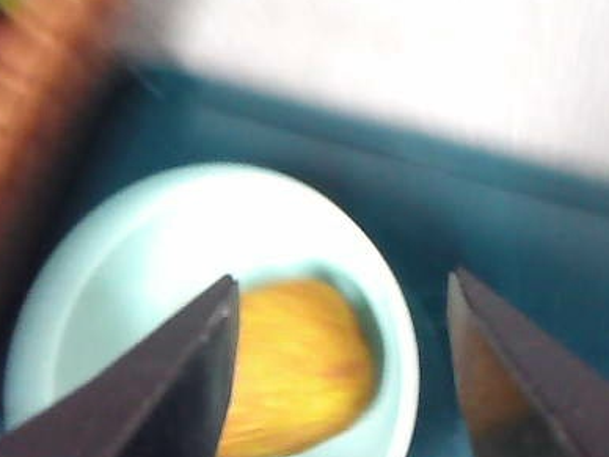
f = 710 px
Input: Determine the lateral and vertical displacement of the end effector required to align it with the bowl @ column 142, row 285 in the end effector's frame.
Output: left 71mm, down 70mm
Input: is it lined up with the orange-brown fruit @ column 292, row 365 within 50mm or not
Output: no
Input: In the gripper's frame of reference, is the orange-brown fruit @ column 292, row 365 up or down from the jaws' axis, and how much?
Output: down 74mm
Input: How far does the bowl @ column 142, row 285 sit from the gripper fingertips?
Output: about 148mm
